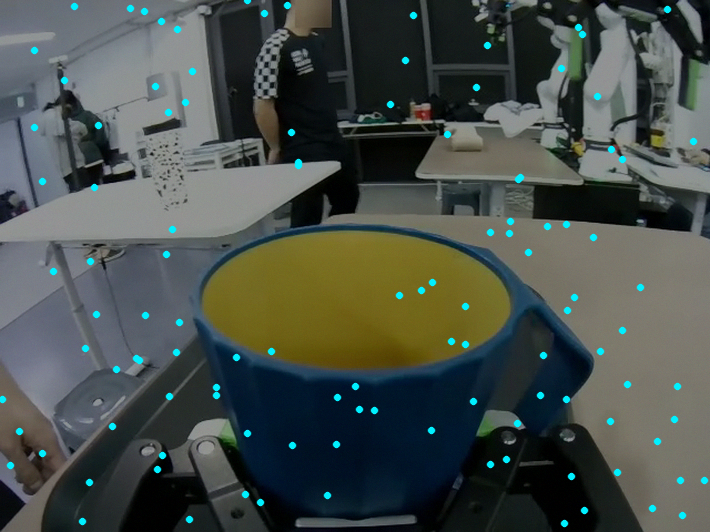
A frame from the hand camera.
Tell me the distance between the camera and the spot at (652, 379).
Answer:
22 centimetres.
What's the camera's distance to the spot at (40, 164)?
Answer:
Its depth is about 430 centimetres.
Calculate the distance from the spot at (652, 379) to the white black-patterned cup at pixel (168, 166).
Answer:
Roughly 82 centimetres in a straight line.
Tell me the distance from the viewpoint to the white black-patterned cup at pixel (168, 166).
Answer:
72 centimetres.
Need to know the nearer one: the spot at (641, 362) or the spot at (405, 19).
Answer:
The spot at (641, 362) is closer.
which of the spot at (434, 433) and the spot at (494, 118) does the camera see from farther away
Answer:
Probably the spot at (494, 118).
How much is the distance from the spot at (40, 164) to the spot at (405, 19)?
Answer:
About 518 centimetres, straight-line.
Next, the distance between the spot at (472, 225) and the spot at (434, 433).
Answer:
It comes to 48 centimetres.
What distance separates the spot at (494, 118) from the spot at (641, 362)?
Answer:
360 centimetres or so.
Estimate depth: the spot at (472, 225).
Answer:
I'd estimate 52 centimetres.
